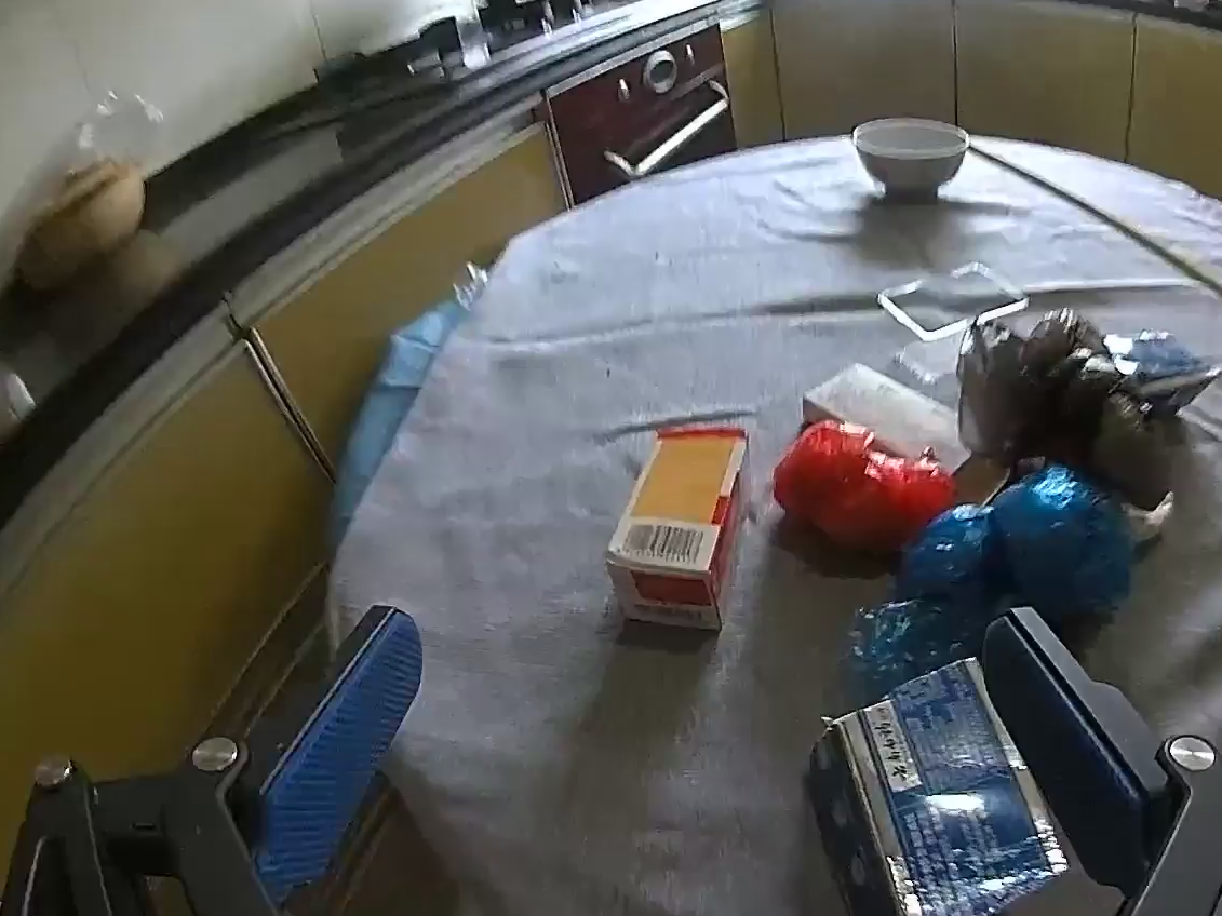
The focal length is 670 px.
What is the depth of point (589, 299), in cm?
53.0
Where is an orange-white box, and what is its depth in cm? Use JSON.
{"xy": [677, 530], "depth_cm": 27.2}
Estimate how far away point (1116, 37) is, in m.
1.058
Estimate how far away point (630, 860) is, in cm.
20.8
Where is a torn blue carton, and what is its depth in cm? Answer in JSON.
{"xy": [936, 829], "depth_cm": 16.8}
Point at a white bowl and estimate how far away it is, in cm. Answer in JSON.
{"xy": [905, 156], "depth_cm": 55.6}
